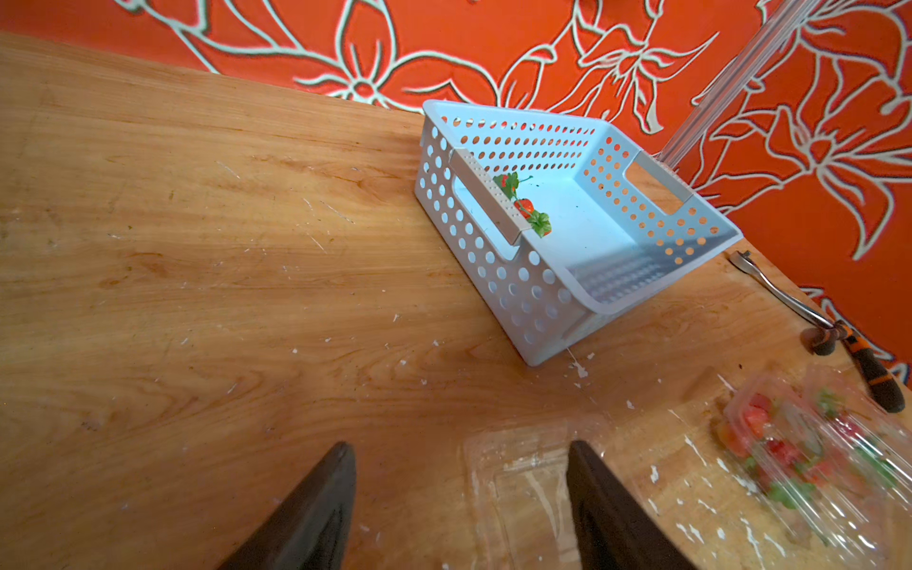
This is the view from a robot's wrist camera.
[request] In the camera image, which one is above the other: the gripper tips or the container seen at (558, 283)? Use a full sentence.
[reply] In the camera image, the container seen at (558, 283) is above the gripper tips.
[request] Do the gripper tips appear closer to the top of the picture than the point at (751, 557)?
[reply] Yes.
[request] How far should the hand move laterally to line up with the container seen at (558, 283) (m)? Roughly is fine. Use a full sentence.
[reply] Lining my fingers up with the container seen at (558, 283) takes a sideways move of 0.06 m right.
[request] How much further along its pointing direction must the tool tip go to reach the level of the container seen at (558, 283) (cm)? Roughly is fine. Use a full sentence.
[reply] Depth-wise, along the approach, the container seen at (558, 283) lies in front of the fingers by 10 cm.
